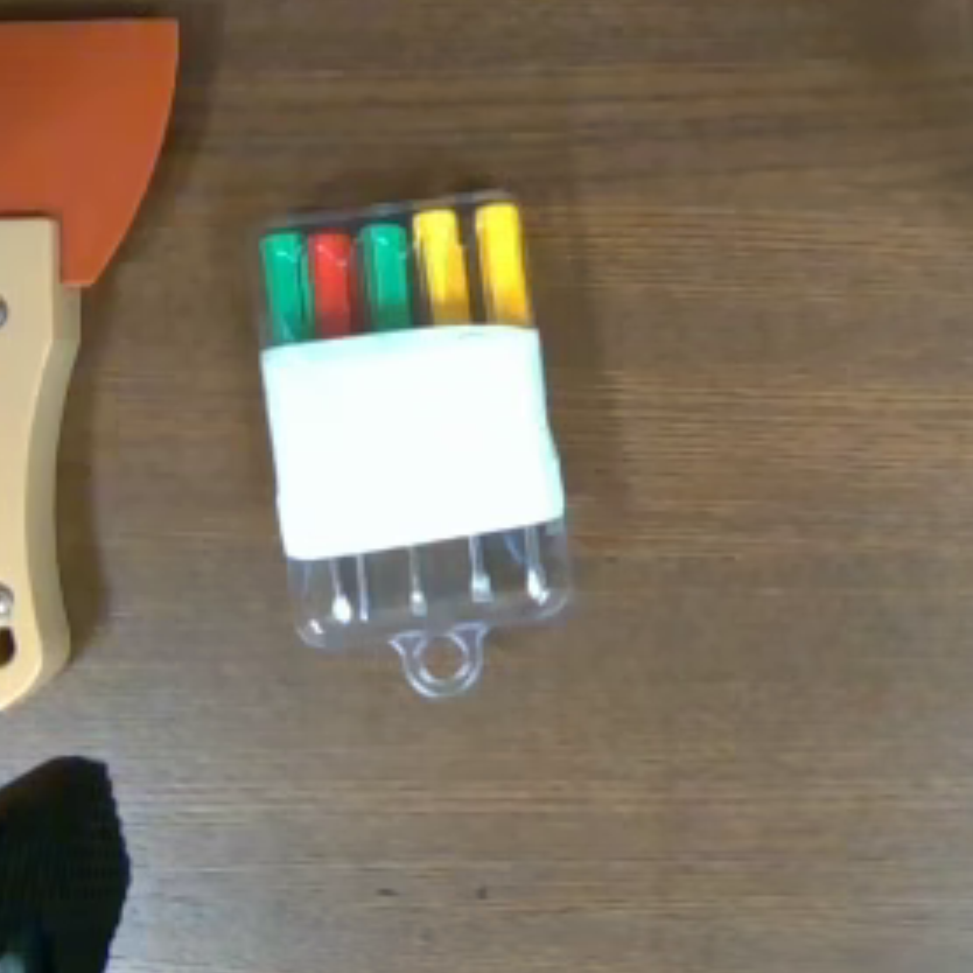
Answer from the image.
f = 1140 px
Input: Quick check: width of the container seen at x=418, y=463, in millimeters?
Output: 69 millimeters
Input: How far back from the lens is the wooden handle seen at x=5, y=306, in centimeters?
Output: 29.7 centimeters
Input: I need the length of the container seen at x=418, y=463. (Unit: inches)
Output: 5.3 inches
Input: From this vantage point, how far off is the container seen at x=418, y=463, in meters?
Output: 0.282 meters
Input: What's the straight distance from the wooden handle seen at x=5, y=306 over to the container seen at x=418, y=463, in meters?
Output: 0.120 meters
